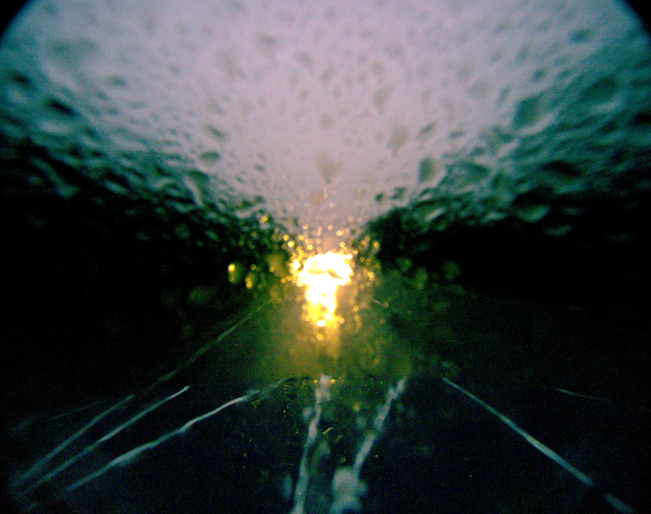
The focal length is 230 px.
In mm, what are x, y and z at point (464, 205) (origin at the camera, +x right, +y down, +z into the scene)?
(14153, -5163, 23795)

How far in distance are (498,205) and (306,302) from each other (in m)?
13.2

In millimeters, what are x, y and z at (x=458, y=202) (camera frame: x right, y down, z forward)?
(14102, -5727, 24757)

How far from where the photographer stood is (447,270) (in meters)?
17.9

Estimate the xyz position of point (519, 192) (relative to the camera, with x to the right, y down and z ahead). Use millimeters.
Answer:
(13715, -4551, 16565)

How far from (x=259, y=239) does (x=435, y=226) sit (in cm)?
2348

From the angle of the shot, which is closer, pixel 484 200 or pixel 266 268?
pixel 484 200

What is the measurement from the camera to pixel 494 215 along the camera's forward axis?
14.2 meters

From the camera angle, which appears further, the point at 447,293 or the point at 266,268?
the point at 266,268

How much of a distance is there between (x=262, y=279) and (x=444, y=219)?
23.5 metres

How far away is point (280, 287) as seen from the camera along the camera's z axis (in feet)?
45.3

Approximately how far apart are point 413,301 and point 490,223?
34.0 feet

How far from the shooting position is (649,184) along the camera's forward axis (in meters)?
8.54

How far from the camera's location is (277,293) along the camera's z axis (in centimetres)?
1179

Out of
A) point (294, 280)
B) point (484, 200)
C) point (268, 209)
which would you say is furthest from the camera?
point (268, 209)

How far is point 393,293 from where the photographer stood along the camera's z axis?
1072 cm

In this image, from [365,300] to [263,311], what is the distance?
3915mm

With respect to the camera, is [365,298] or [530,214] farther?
[530,214]

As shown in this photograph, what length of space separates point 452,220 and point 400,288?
58.2 ft

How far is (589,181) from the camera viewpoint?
11744mm

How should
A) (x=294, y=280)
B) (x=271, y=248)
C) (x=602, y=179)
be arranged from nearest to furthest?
(x=602, y=179), (x=294, y=280), (x=271, y=248)

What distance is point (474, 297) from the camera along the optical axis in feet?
29.8

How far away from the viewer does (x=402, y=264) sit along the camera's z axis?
30132 mm
